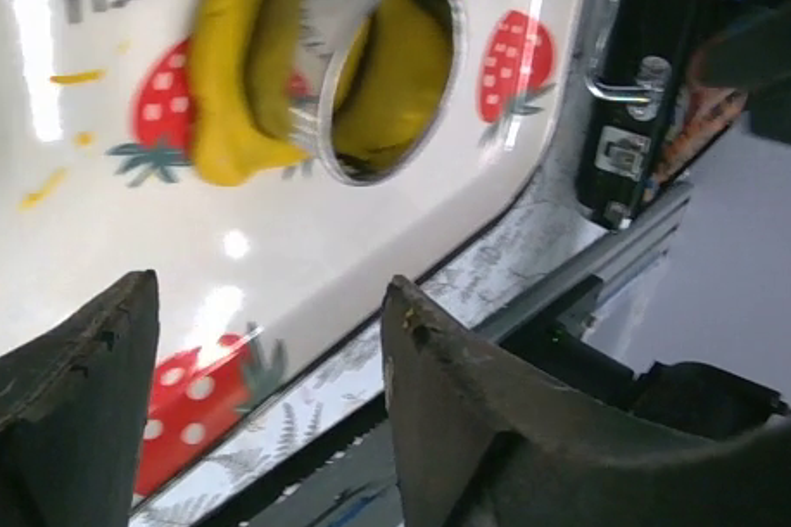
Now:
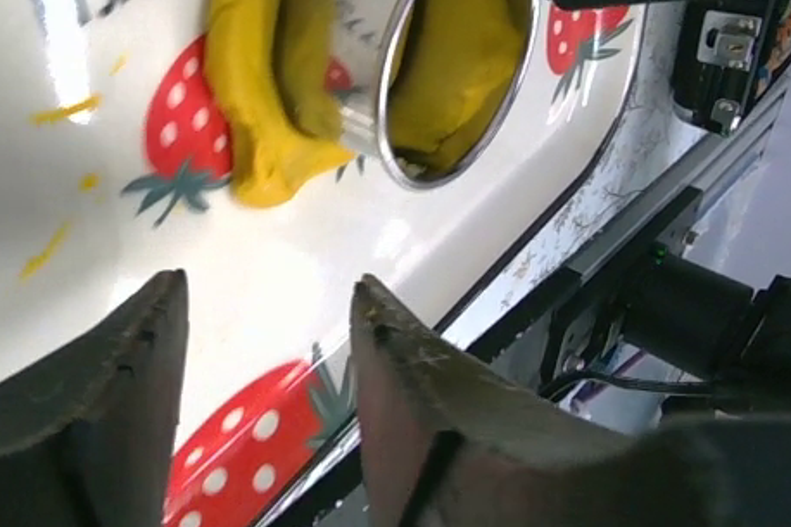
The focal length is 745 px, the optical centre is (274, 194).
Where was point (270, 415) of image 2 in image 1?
[205, 380]
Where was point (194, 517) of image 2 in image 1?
hidden
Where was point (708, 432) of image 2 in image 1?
on the gripper
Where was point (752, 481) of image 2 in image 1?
on the gripper
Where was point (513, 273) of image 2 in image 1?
hidden
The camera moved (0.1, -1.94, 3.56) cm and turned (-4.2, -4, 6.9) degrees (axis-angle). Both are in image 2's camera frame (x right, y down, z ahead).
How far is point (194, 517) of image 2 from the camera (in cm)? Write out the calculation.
Same point in image 1: hidden, so can't triangulate
Depth ≈ 21.8 cm
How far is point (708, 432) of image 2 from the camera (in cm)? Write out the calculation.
Same point in image 1: it moves with the camera, so can't triangulate
Depth ≈ 3.4 cm
